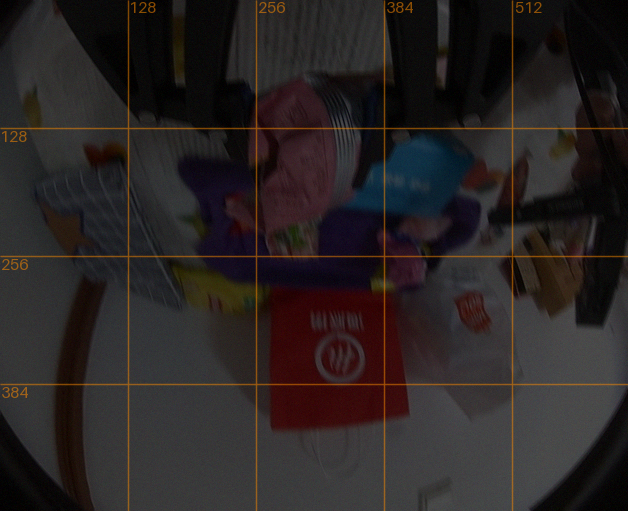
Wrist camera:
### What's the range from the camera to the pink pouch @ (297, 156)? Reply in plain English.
Its depth is about 0.078 metres.

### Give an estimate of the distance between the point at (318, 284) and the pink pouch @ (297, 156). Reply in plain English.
~0.340 metres

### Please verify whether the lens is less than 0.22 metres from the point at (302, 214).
Yep.

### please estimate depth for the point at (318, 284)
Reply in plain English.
Close to 0.403 metres.

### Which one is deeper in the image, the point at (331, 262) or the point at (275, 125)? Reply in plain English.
The more distant is the point at (331, 262).

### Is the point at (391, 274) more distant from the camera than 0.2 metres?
Yep.

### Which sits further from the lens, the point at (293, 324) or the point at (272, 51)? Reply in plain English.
It's the point at (293, 324).

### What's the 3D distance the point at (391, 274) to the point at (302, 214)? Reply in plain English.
It comes to 0.271 metres.

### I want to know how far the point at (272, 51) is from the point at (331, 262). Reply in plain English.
My estimate is 0.318 metres.

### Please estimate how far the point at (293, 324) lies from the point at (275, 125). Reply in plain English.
I get 0.346 metres.

